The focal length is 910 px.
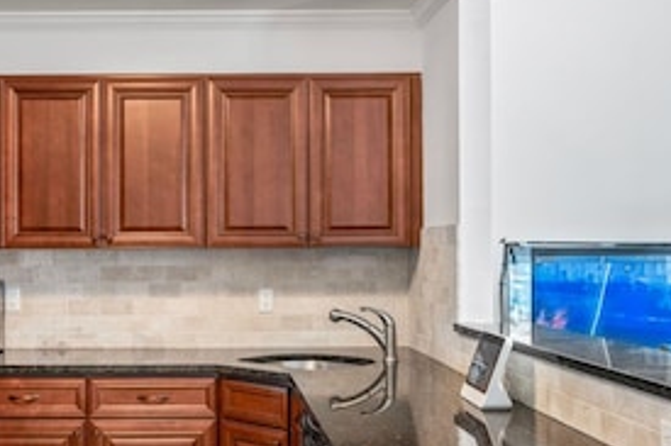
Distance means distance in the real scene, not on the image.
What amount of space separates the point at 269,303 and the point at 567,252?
4.40 ft

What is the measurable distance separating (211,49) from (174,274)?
3.43 feet

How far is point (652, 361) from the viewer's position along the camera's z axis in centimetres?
229

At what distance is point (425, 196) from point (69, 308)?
5.60 ft

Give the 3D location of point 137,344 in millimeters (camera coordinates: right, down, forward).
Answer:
(-928, 573, 4172)

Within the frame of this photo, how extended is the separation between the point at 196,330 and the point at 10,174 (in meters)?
1.11

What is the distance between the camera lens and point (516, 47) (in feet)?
12.3

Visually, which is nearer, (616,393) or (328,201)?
(616,393)

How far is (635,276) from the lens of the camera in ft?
12.4

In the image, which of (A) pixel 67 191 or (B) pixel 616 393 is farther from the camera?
(A) pixel 67 191

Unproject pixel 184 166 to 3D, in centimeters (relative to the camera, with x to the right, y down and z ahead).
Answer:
(-66, -24, 392)

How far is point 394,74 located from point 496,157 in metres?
0.65

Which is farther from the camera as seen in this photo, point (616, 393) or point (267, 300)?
point (267, 300)

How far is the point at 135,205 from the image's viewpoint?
3.89 meters

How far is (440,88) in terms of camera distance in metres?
3.86

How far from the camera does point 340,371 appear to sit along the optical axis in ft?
11.3

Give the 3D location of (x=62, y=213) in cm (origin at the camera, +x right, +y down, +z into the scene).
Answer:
(-119, -4, 384)

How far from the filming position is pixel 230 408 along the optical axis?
362cm

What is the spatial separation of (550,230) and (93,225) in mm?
1889

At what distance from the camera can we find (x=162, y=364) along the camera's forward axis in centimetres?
369

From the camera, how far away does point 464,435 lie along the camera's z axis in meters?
2.30
